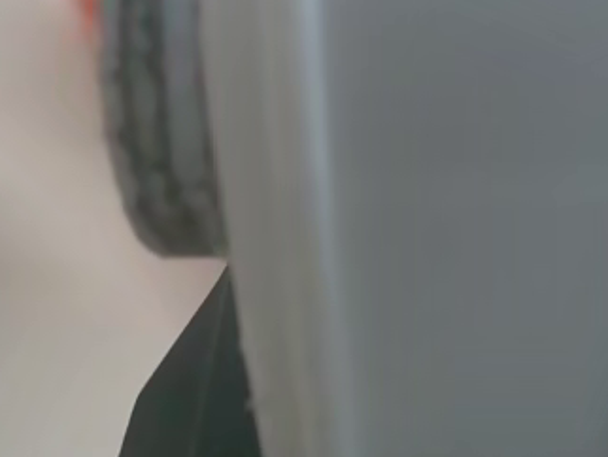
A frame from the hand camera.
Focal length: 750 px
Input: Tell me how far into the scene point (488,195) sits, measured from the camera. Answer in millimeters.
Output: 45 mm
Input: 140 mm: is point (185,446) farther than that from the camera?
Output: no
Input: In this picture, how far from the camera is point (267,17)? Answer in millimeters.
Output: 43 mm
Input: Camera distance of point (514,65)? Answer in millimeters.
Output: 43 mm
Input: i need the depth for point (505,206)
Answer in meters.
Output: 0.046 m
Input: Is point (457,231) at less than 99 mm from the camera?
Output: yes
